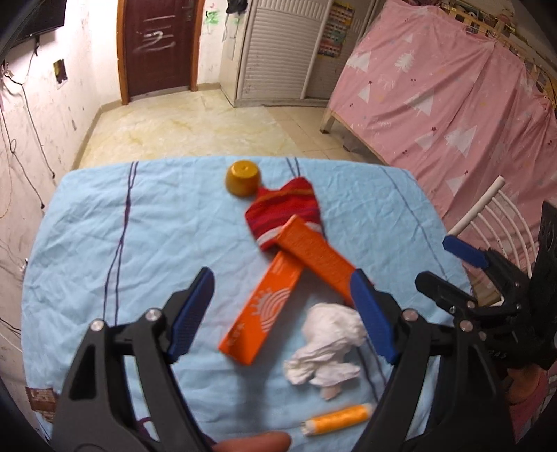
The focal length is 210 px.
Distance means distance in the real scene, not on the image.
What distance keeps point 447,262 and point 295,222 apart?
9.78 inches

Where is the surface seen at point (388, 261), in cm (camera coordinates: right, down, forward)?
(12.0, 4.7, 21.7)

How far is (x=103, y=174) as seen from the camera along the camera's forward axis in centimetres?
19.7

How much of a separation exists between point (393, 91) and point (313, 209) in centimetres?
149.2

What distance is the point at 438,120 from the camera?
97.6cm

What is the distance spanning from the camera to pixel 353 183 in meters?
0.283

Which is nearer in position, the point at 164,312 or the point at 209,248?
the point at 164,312

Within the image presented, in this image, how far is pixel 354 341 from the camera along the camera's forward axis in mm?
128

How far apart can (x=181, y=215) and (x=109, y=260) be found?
87 mm

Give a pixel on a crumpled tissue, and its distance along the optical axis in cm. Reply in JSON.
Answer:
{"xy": [327, 344], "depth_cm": 12.5}

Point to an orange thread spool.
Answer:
(337, 419)

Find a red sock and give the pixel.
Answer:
[285, 212]

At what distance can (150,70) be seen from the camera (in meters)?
1.541

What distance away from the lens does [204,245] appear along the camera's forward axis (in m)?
0.183

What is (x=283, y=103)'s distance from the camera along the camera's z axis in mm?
2041

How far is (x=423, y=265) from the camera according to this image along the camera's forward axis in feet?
0.738

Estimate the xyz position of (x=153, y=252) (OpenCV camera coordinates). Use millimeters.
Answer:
(-114, 29, 166)

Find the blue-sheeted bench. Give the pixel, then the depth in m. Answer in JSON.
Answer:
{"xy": [105, 244], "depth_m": 0.154}

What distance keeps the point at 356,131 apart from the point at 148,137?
1.649 m

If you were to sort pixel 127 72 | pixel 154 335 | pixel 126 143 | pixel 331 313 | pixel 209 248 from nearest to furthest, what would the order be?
pixel 154 335
pixel 331 313
pixel 209 248
pixel 126 143
pixel 127 72

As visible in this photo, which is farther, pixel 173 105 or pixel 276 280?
pixel 173 105
